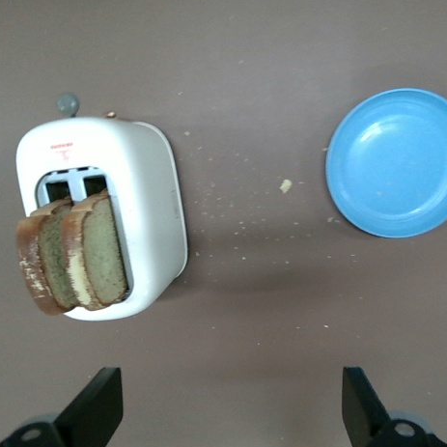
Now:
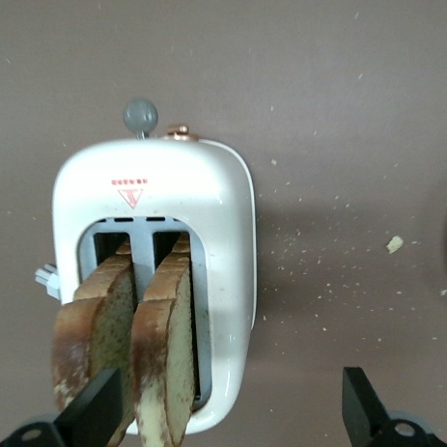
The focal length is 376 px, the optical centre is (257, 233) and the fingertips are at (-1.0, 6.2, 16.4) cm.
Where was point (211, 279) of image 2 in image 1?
[122, 204]
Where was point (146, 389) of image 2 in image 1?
[71, 258]
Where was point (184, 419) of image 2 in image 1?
[112, 294]
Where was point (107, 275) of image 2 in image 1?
[52, 205]
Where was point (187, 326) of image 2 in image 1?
[111, 238]
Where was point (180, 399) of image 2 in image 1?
[106, 279]
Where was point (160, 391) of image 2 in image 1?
[80, 259]
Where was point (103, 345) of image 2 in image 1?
[50, 242]
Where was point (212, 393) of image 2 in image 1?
[135, 285]
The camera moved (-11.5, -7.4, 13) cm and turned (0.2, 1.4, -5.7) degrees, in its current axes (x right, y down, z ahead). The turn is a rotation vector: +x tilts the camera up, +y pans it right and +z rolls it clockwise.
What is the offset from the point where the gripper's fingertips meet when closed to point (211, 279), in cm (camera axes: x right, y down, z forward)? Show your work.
Match in image 1: (122, 204)
Lens distortion: small
With the camera's turn undone = (122, 204) rotated by (-0.2, -1.4, 5.7) degrees = (115, 191)
Disparity in x = 115 - 211 = -96 px
Pixels from centre = 115 - 257 = -142 px
Depth = (focal length * move right - pixels from centre * move ahead) / disparity = (376 * (-11.5) - (-142) * 13) / (-96) = (-4324 - (-1846)) / (-96) = -2478 / (-96) = 25.8 cm
Right of the camera = (x - centre x) * depth / focal length = (211 - 257) * 25.8 / 376 = -3.2 cm
Down from the camera = (y - centre y) * depth / focal length = (279 - 233) * 25.8 / 376 = 3.2 cm
Offset = (right, down, depth) - fingertips = (-3.2, 3.2, 25.8) - (-1.0, 6.2, 16.4) = (-2.2, -3.0, 9.4) cm
Would closing now pinch that exact spot? no
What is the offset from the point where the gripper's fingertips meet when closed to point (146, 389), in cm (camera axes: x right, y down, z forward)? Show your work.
Match in image 1: (71, 258)
Lens distortion: small
With the camera's turn undone = (71, 258) rotated by (-0.2, -1.4, 5.7) degrees = (58, 240)
Disparity in y = 240 - 389 = -149 px
Pixels from centre = 240 - 233 = 7 px
Depth = (focal length * move down - pixels from centre * move ahead) / disparity = (376 * (-7.4) - 7 * 13) / (-149) = (-2782.4 - 91) / (-149) = -2873.4 / (-149) = 19.3 cm
Right of the camera = (x - centre x) * depth / focal length = (146 - 257) * 19.3 / 376 = -5.7 cm
Down from the camera = (y - centre y) * depth / focal length = (389 - 233) * 19.3 / 376 = 8.0 cm
Offset = (right, down, depth) - fingertips = (-5.7, 8.0, 19.3) - (-1.0, 6.2, 16.4) = (-4.7, 1.8, 2.9) cm
Would closing now pinch that exact spot? no
